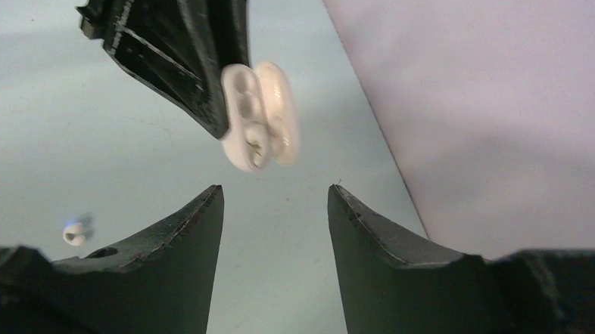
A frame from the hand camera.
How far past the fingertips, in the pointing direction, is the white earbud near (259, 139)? 4.8 centimeters
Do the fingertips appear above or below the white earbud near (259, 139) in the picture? Below
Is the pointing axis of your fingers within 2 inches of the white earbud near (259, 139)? Yes
